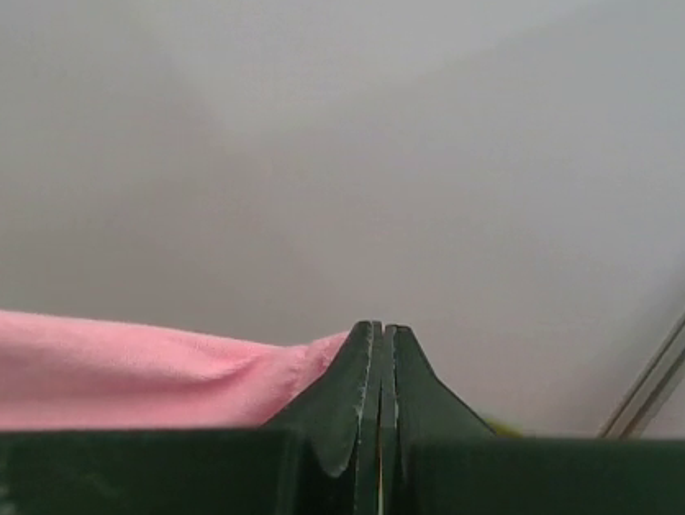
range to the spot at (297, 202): 29.4 in
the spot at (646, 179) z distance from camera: 25.1 in
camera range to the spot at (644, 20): 22.5 in
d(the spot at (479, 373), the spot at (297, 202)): 12.2 in
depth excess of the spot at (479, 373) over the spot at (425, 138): 4.7 in
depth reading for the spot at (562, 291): 28.2 in
